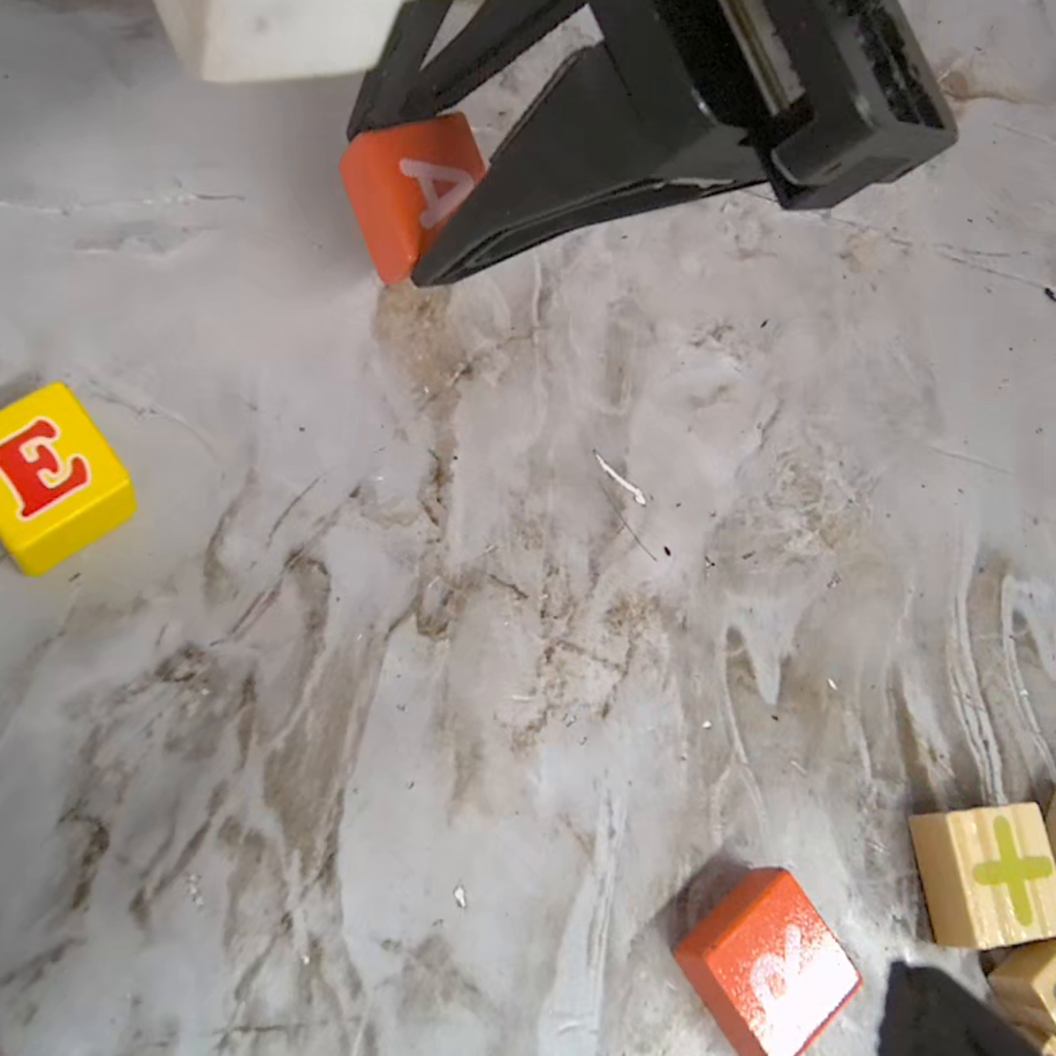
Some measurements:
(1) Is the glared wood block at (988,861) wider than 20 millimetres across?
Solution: yes
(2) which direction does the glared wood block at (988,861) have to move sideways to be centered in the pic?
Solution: left
